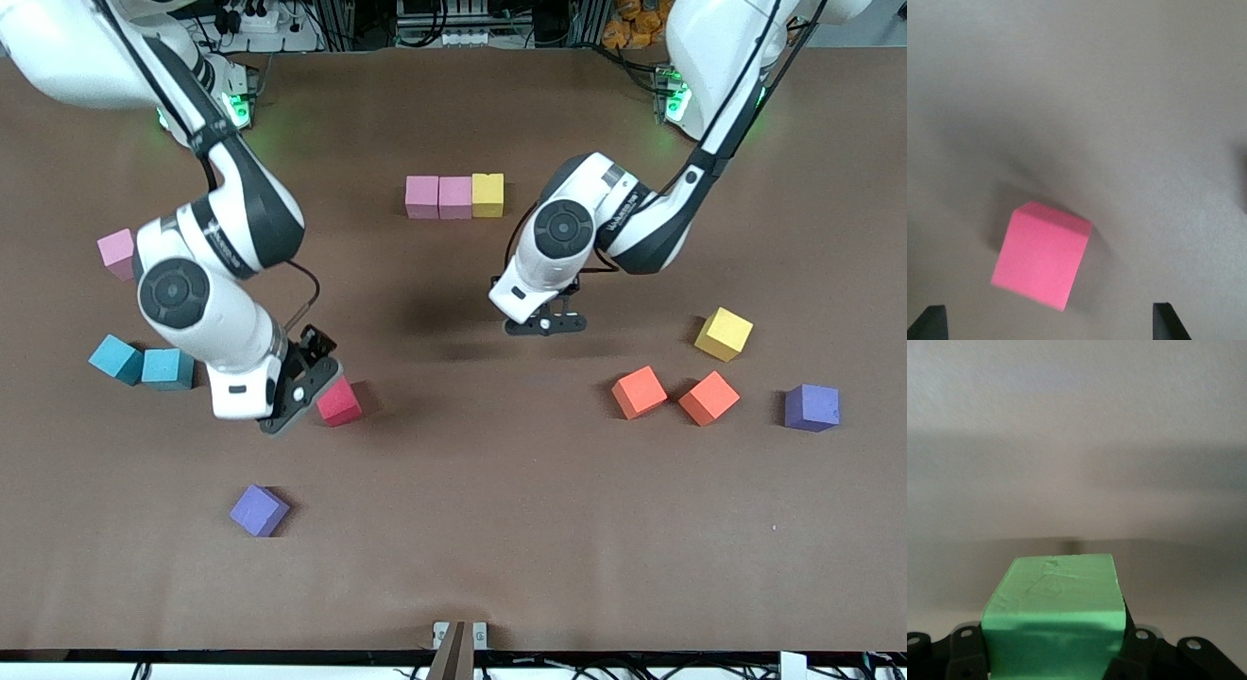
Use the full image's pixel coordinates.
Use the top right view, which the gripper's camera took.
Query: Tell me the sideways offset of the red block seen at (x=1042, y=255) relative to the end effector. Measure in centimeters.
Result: It's 1.1 centimeters left.
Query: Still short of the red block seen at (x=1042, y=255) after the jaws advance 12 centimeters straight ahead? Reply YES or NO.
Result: NO
